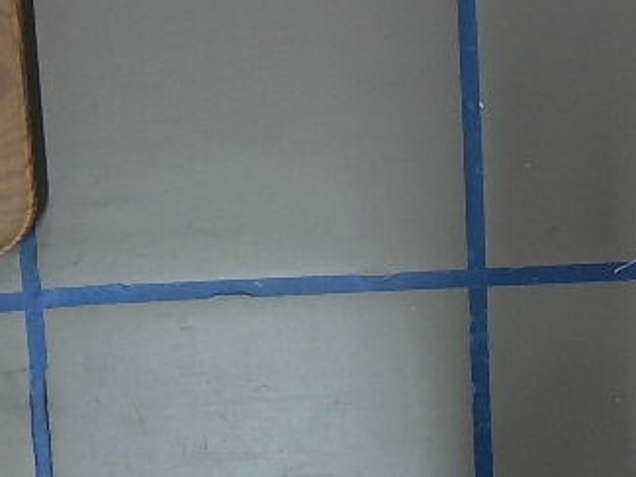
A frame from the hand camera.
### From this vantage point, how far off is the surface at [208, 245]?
49.5 cm

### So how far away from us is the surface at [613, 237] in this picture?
47.4 cm

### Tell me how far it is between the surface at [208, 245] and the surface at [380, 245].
9.3 cm

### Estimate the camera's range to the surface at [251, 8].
48.7 cm

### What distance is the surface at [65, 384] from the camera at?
50.6 cm

